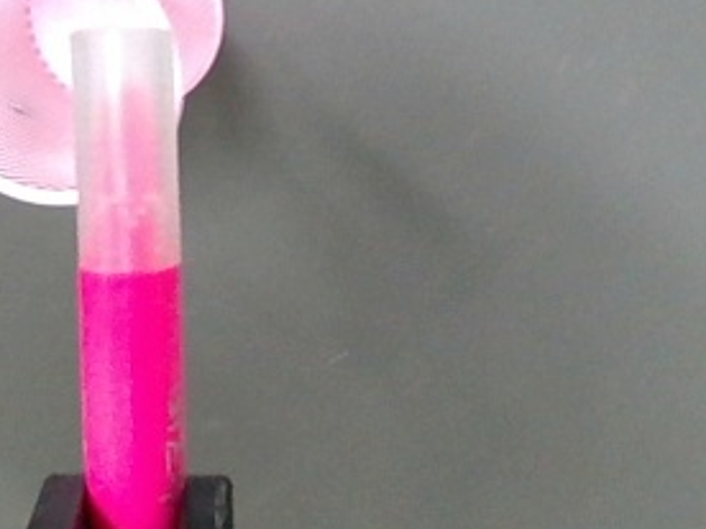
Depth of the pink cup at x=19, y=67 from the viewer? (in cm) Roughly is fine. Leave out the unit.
37
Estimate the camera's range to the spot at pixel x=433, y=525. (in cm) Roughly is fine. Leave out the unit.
49
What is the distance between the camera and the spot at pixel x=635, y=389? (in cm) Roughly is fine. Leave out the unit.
45
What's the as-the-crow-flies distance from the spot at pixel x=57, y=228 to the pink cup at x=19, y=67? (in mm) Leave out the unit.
85
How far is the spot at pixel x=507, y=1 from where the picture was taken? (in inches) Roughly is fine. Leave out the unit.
15
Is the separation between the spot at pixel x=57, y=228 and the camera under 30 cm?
no
